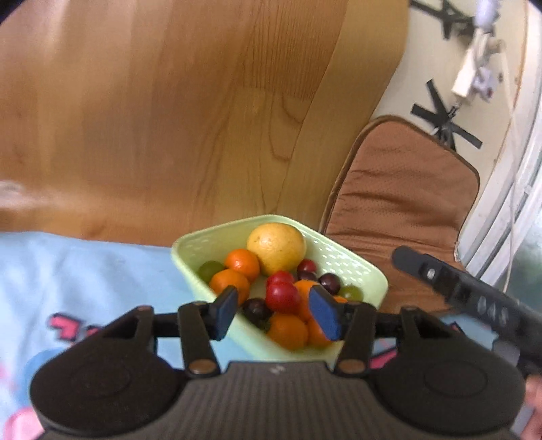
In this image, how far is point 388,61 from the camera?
0.765ft

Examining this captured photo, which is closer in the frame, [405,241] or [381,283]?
[381,283]

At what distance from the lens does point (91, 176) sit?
25.3 centimetres

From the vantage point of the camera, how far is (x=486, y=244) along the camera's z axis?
1.534 ft

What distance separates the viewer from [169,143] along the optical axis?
261mm

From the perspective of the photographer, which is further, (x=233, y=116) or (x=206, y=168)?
(x=206, y=168)

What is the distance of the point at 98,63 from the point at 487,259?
80.4cm

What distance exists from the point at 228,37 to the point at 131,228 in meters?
0.255

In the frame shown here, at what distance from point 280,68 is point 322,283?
24.4cm

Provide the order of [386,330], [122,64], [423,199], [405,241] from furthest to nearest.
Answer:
[405,241] > [423,199] > [122,64] > [386,330]

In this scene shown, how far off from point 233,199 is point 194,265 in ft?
0.413

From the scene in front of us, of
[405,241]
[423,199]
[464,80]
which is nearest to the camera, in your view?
[464,80]

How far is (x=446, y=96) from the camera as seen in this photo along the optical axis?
299mm

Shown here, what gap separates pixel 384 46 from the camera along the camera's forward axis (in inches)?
8.68

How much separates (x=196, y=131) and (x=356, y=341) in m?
0.268

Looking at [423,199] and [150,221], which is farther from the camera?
[423,199]

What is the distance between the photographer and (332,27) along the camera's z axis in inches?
8.03

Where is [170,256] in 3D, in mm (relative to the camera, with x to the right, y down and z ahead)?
(-123, 27, 273)

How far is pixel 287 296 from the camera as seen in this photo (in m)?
0.204

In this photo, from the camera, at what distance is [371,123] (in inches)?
11.90

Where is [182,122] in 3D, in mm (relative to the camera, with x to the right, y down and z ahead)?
(-106, -124, 250)

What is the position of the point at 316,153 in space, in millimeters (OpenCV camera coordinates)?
(52, -104, 318)

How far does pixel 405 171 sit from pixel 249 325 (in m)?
0.326
